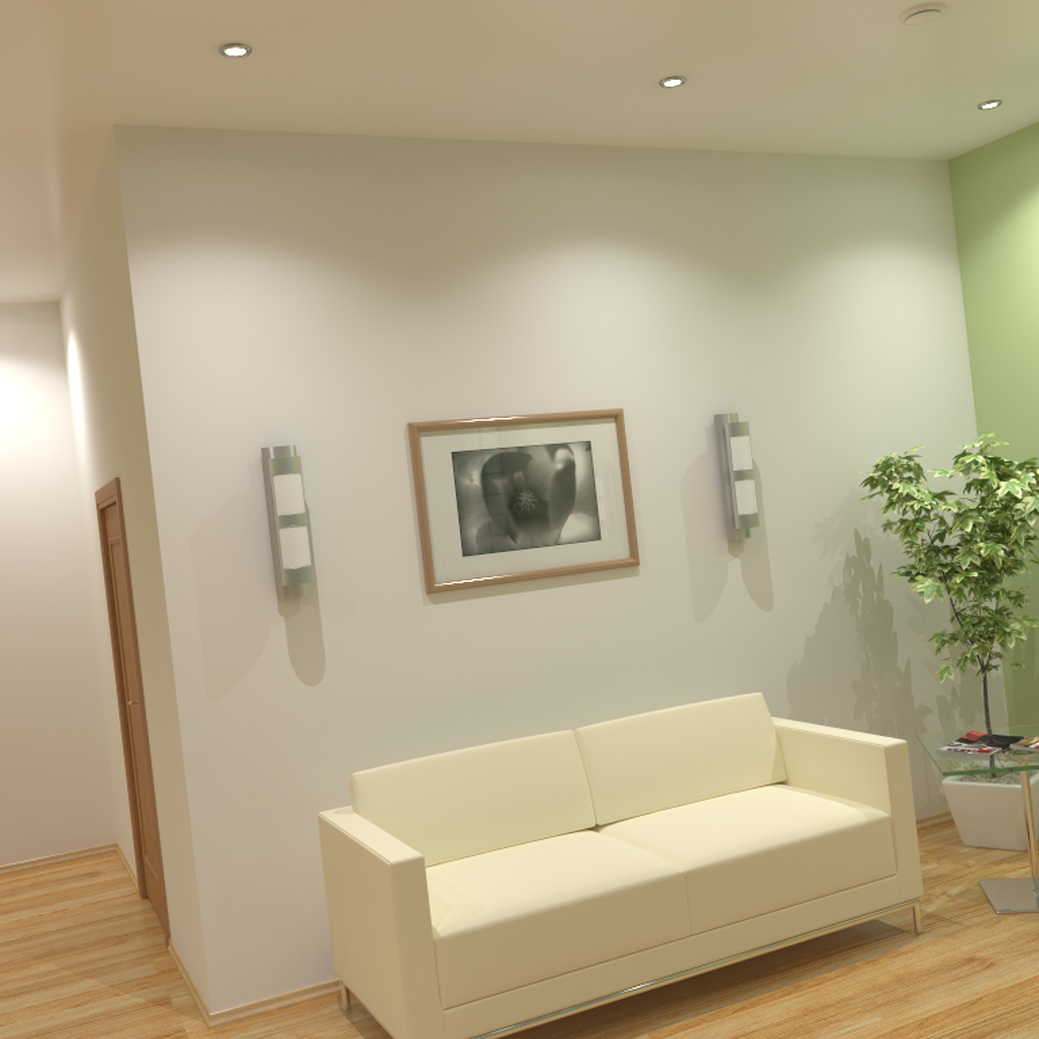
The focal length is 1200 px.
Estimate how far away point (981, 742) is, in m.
4.881
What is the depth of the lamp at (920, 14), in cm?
420.1
